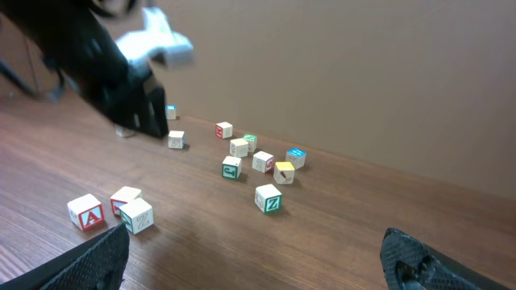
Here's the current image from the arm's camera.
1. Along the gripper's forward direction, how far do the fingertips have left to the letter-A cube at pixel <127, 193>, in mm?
About 227 millimetres, forward only.
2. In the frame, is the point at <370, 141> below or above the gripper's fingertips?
In the frame, the point at <370, 141> is above the gripper's fingertips.
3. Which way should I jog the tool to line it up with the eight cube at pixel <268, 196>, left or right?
Right, judging by the image.
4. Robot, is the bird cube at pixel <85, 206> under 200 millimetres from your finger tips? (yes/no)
no
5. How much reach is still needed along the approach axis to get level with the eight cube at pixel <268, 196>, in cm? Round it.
Something like 25 centimetres.
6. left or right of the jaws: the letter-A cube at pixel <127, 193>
I'd say left.
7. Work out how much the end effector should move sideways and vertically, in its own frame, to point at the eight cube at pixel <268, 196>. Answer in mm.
Go 17 millimetres right and 162 millimetres down.
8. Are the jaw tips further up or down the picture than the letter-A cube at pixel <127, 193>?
In the picture, the jaw tips appear further down.
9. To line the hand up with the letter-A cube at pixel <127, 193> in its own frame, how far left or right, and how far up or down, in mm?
It's 179 millimetres left and 141 millimetres down.
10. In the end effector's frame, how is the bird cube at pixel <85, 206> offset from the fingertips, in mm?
The gripper should go 218 millimetres left, 138 millimetres down and 193 millimetres forward.
